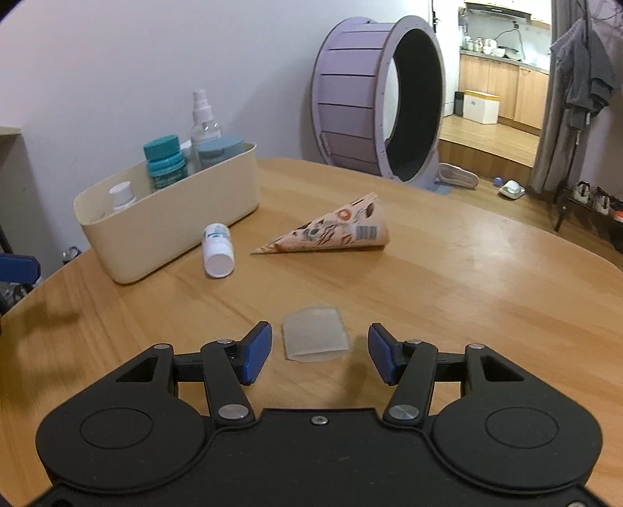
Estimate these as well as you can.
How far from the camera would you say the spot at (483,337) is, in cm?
The camera is 16.8 cm from the spot at (483,337).
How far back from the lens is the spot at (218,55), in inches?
Looks like 28.7 in.
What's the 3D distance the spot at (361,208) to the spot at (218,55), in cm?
My estimate is 86.8 cm.
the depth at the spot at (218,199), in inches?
Depth: 10.2 in.
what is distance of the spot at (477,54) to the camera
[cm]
Depth: 225.2 cm.
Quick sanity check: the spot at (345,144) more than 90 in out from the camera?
No
